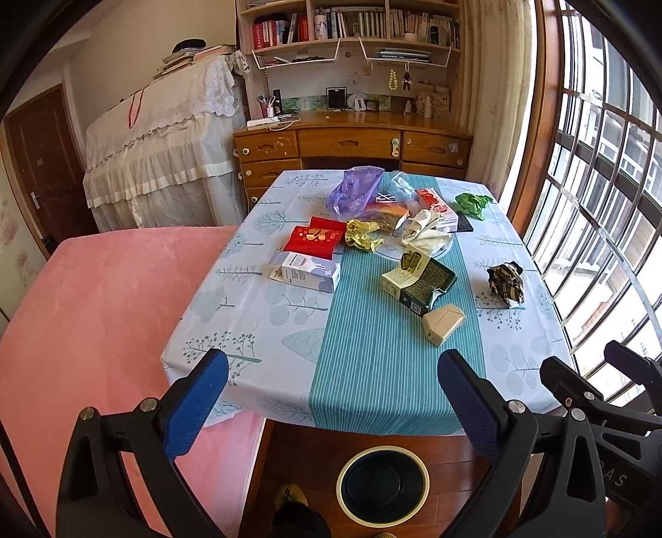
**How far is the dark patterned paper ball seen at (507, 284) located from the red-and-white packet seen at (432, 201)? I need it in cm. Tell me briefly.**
Straight line: 25.7 cm.

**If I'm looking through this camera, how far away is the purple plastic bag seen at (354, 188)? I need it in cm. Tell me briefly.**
About 52.2 cm.

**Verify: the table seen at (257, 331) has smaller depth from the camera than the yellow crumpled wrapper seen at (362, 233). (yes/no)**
yes

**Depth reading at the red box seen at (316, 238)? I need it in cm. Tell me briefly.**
Maybe 45.2 cm.

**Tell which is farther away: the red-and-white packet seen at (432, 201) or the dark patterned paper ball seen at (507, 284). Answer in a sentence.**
The red-and-white packet is deeper.

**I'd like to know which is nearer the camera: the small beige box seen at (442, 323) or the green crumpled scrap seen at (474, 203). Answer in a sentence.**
It's the small beige box.

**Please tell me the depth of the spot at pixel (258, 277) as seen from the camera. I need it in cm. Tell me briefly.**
Around 43.3 cm.

